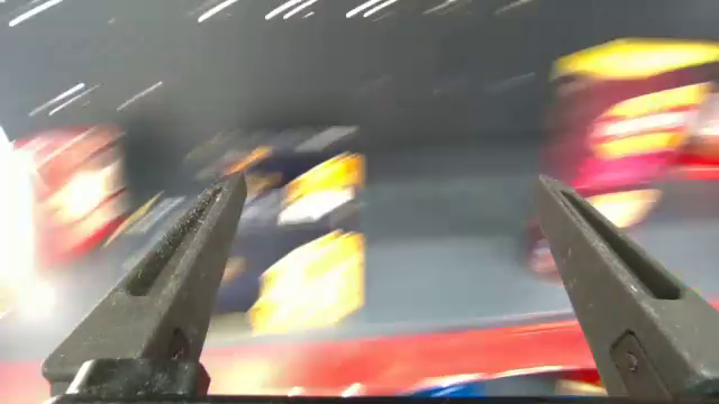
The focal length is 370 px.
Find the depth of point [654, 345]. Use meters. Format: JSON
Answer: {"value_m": 0.066}
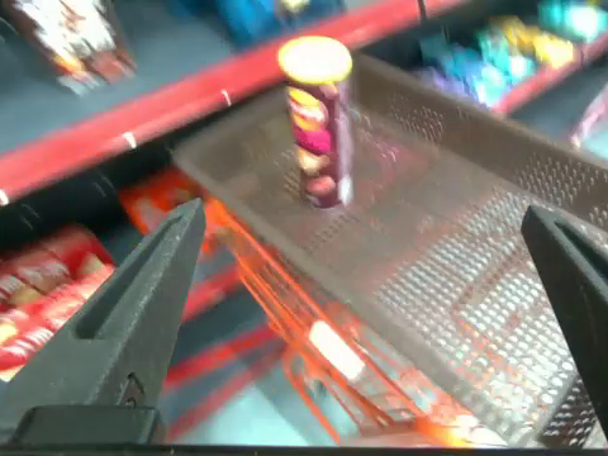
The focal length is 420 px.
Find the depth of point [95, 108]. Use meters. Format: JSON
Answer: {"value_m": 0.510}
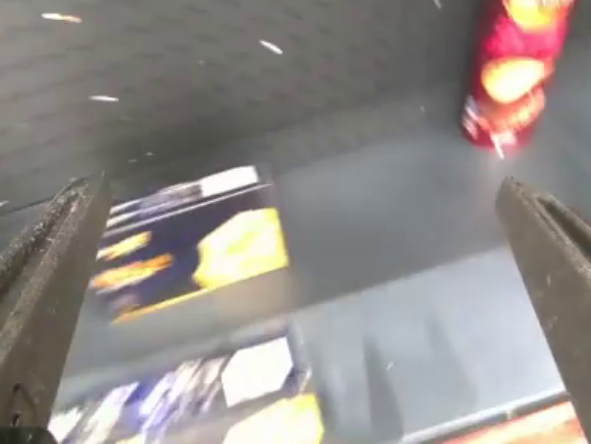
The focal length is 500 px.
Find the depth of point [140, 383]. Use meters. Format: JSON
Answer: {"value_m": 0.280}
